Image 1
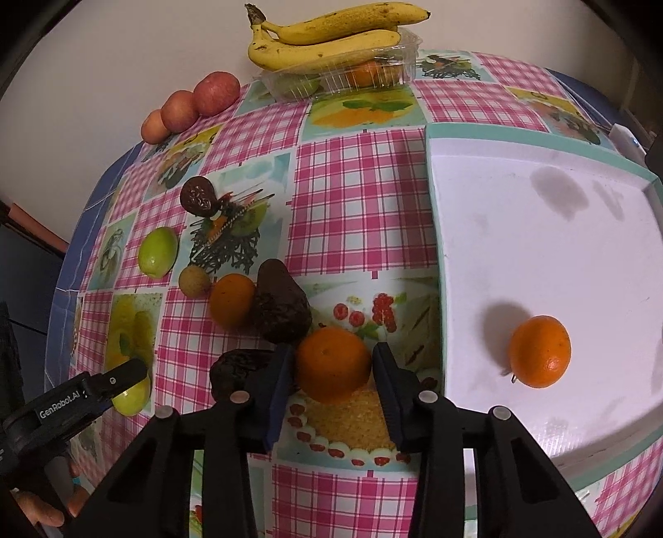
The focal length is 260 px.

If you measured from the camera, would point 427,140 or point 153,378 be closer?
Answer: point 427,140
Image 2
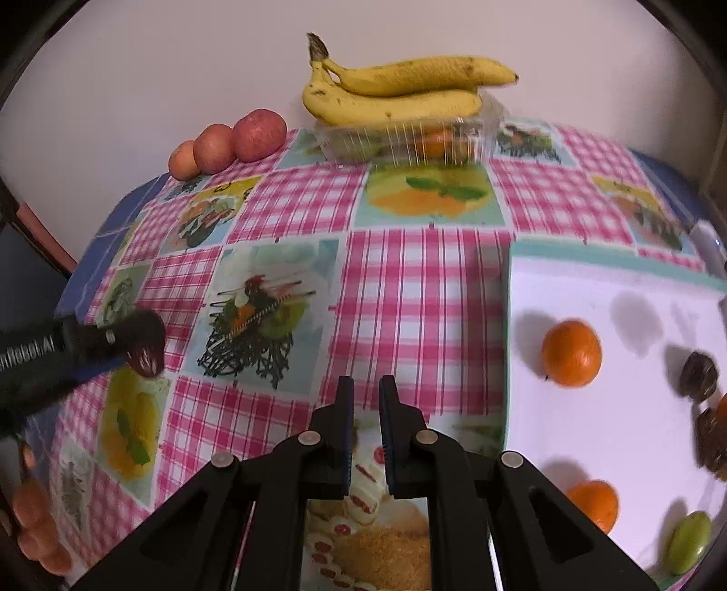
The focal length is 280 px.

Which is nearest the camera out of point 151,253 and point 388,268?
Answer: point 388,268
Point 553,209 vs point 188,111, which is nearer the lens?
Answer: point 553,209
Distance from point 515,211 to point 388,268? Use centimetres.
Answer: 11.1
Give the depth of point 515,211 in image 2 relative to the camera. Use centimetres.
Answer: 18.1
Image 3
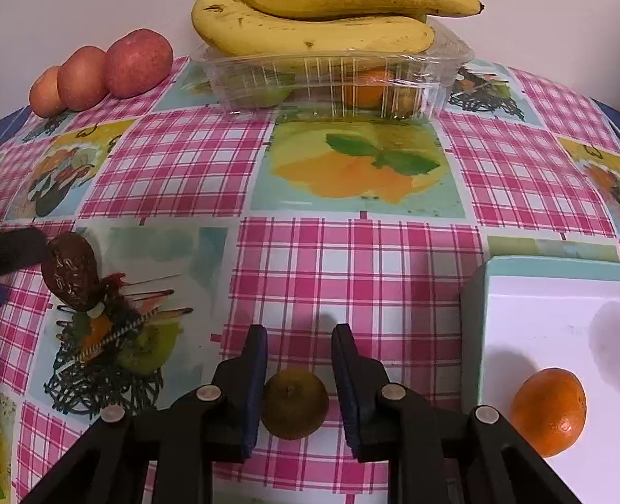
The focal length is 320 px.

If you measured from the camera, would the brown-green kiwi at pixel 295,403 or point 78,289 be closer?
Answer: brown-green kiwi at pixel 295,403
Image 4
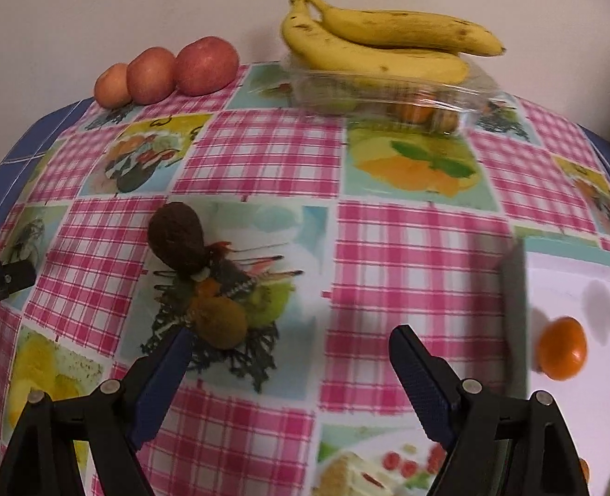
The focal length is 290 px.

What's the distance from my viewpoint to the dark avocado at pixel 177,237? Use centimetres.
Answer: 14.7
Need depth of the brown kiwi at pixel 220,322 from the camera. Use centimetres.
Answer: 12.7
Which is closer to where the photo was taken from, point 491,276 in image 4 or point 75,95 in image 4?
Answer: point 491,276 in image 4
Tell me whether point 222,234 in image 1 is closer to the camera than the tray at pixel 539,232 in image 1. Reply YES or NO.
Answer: NO
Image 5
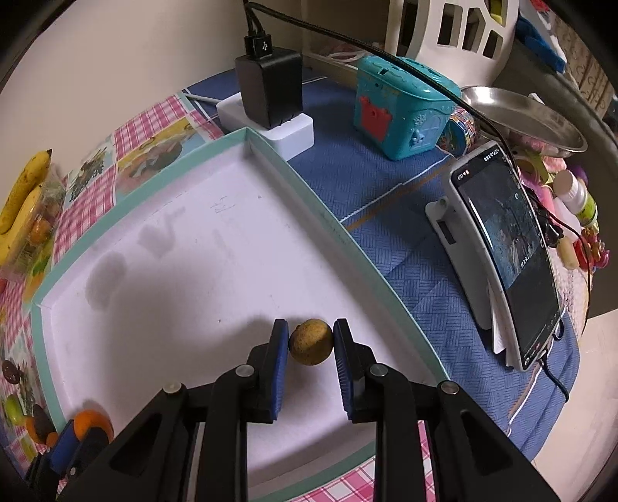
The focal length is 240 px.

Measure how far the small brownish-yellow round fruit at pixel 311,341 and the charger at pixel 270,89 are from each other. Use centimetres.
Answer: 17.3
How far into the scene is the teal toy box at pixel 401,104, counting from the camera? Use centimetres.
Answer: 14.2
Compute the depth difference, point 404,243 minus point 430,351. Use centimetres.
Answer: 5.4
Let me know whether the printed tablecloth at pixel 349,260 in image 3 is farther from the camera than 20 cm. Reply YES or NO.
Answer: NO
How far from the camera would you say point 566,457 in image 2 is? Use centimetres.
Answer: 10.2
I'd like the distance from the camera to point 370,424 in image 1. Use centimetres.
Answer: 12.4
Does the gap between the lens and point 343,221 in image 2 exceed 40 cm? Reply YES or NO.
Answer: NO
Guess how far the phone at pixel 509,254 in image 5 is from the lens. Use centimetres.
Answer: 10.8
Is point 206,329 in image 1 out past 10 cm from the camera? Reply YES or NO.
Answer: YES
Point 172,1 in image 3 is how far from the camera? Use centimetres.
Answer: 24.6
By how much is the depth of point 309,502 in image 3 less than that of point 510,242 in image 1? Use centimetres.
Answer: 3.3
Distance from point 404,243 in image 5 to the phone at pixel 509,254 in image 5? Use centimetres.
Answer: 7.7
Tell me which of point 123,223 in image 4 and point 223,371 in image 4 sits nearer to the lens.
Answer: point 223,371 in image 4
